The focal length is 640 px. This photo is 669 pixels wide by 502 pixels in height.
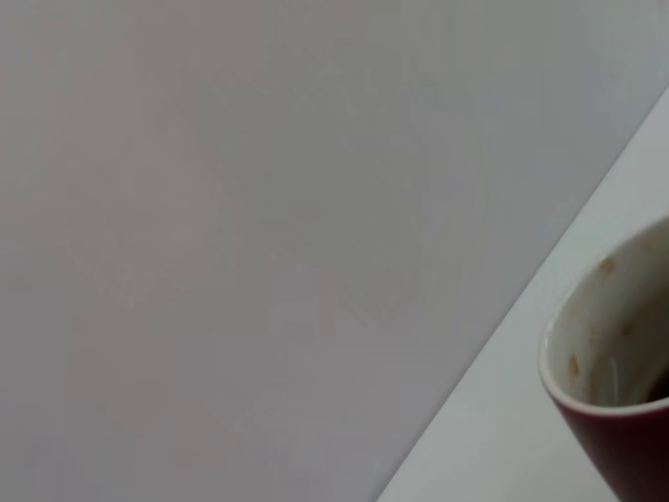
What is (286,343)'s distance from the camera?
1.189 feet

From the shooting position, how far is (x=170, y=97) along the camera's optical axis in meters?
0.33

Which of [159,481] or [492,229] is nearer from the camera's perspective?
[159,481]

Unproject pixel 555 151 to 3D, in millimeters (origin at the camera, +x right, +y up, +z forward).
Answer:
(155, 70, 436)

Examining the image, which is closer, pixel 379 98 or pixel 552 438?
pixel 552 438

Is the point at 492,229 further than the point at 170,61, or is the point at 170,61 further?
the point at 492,229

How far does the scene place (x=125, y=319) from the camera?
32.9 cm

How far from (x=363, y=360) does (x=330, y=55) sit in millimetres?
179

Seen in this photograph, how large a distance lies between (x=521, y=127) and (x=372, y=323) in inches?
6.56

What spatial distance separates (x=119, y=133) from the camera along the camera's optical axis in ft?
1.06

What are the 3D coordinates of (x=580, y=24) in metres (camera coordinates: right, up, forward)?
(0.173, 0.157, 0.440)

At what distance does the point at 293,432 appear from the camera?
1.189ft

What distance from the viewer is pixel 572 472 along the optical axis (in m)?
0.29

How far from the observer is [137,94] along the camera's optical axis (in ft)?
1.07

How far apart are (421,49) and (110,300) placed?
0.767 feet

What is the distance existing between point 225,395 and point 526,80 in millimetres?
279

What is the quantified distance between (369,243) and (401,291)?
37 millimetres

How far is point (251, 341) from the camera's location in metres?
0.35

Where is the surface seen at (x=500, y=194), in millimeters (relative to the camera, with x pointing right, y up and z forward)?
(113, 39, 419)

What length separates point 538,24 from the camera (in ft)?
1.40

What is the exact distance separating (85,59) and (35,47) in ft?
0.07
